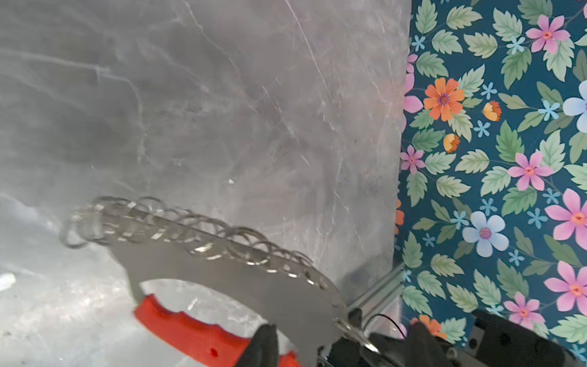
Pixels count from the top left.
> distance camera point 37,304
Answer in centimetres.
Around 26.3 cm
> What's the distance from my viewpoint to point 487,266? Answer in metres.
Around 0.679 m
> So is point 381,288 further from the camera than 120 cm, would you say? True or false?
False
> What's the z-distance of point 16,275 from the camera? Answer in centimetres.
Around 25.1 cm
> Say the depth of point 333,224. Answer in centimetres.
Around 53.4 cm
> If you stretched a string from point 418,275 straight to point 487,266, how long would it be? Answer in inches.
Around 6.2 in
